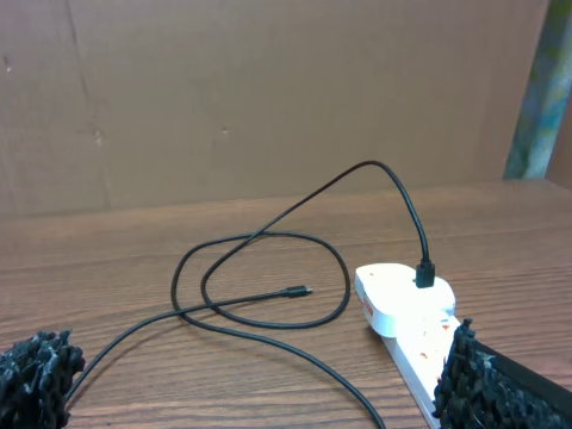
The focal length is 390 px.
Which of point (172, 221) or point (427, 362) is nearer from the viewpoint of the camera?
point (427, 362)

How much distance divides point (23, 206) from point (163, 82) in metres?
0.302

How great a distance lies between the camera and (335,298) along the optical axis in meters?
0.399

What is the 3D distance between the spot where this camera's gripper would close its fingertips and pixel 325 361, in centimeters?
25.0

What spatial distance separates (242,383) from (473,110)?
0.549 meters

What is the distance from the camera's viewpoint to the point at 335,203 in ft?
1.978

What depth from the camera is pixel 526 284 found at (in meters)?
0.415

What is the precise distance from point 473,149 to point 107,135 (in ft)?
1.909

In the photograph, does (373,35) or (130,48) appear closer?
(130,48)

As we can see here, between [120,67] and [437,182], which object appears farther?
[437,182]

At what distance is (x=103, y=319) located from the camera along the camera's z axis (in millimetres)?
370

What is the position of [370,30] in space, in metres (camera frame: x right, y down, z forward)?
(0.118, -0.261, 0.553)

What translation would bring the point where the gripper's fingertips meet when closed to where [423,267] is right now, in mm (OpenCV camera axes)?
(116, 8, 222)

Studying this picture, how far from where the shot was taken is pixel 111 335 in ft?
1.154

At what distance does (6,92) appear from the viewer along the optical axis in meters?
0.514

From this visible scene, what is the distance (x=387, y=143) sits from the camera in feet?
2.061

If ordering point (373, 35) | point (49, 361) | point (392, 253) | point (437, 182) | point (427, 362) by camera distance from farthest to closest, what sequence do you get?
point (437, 182) → point (373, 35) → point (392, 253) → point (427, 362) → point (49, 361)

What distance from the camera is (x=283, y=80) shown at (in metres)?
0.565

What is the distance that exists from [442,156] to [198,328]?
49.2 centimetres

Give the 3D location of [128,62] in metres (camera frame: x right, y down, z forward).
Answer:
(-0.220, -0.212, 0.523)

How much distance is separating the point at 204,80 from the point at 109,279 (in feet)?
0.999

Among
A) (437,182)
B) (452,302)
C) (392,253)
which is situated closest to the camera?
(452,302)

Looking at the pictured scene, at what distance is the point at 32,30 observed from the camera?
1.604ft

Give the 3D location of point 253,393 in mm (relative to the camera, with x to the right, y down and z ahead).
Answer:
(-26, 138, 296)

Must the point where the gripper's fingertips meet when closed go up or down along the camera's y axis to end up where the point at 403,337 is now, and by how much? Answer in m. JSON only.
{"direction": "down", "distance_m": 0.062}

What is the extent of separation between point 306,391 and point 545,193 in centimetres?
53.3

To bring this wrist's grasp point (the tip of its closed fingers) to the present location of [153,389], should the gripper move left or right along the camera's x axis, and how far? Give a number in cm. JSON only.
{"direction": "left", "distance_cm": 9.9}
